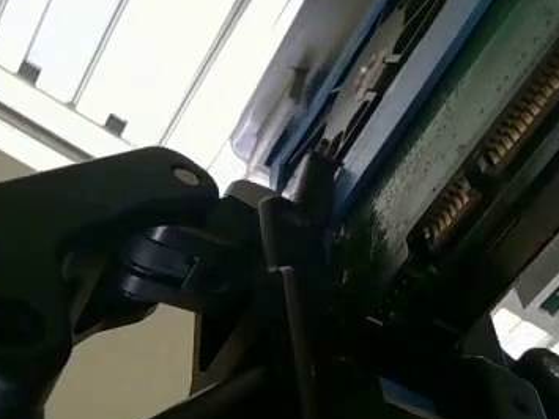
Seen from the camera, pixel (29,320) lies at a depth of 7cm.
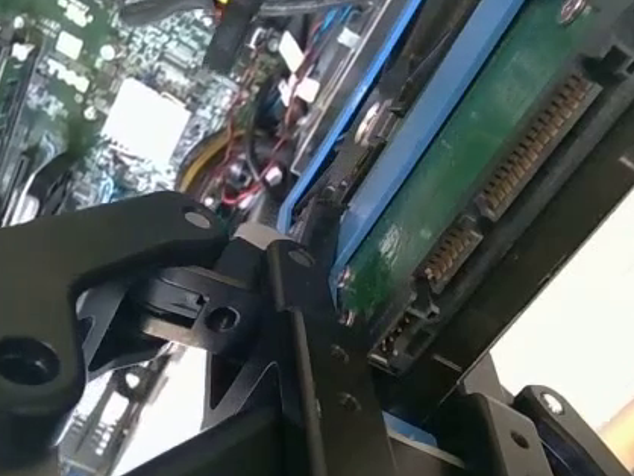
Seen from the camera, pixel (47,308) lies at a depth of 8cm.
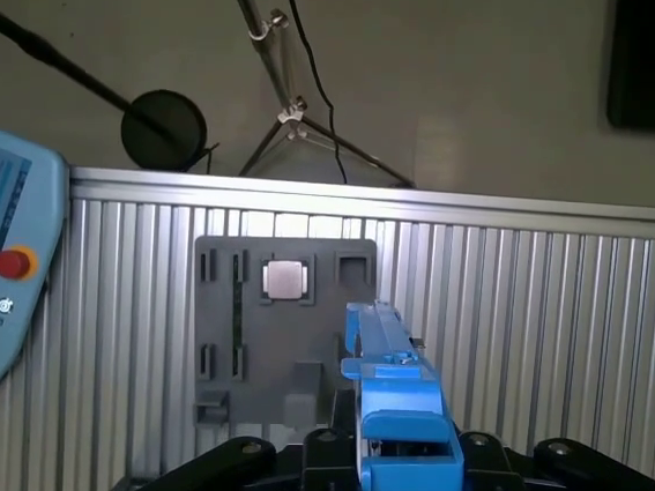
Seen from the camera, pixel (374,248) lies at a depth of 53cm.
